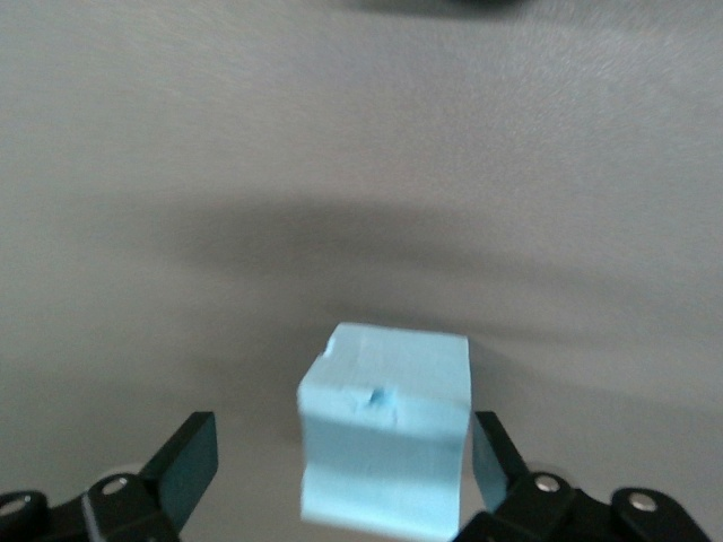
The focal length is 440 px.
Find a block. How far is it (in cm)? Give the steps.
Location: (385, 401)
Edges: (301, 423), (464, 439)
Apparent span = √((464 - 301)² + (439 - 423)²) = 164 px
True span ≈ 5.5 cm
Depth = focal length × true span / apparent span = 440 × 5.5 / 164 = 14.8 cm
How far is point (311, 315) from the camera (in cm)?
21.1
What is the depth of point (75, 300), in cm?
23.3
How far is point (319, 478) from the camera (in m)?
0.157
